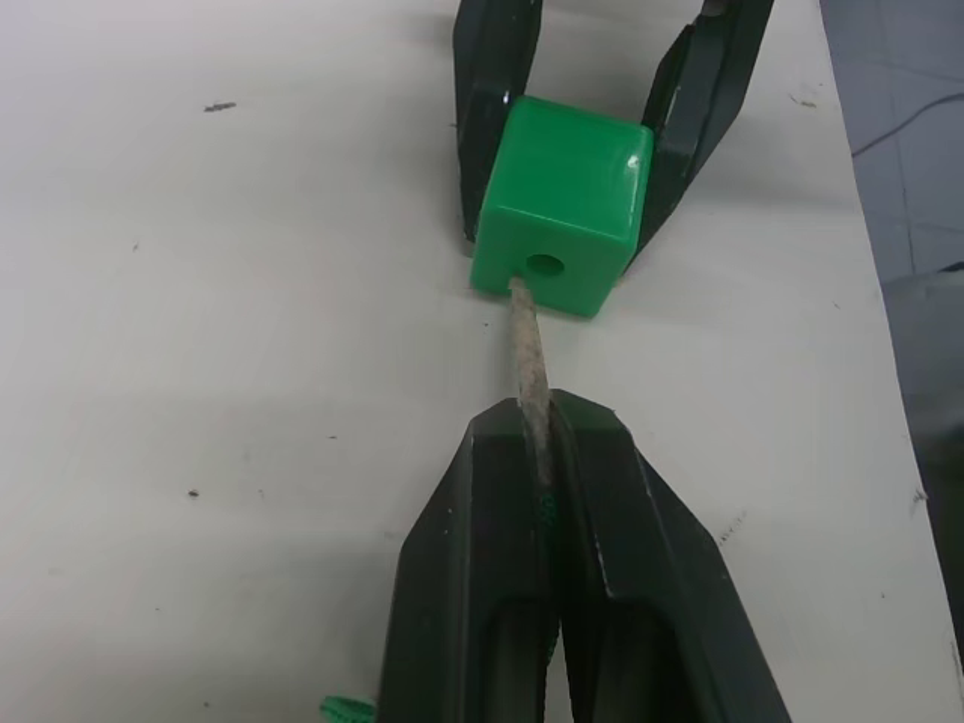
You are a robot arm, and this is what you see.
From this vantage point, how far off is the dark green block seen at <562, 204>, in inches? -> 4.4
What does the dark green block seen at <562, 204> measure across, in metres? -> 0.030
